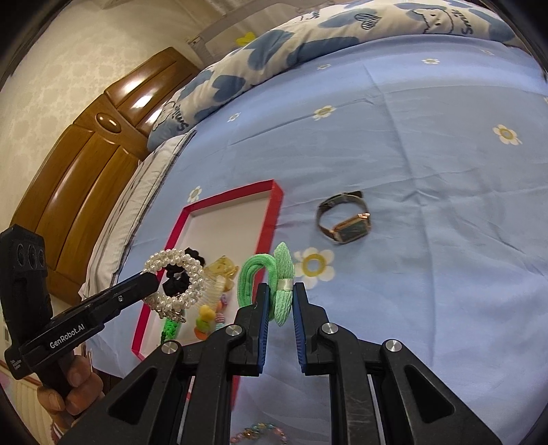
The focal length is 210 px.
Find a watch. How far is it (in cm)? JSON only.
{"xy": [355, 227], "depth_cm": 19.1}
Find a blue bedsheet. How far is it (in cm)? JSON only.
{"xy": [434, 125], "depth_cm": 20.1}
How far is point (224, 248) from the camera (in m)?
0.293
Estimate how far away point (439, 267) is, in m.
0.139
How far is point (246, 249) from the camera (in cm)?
26.8
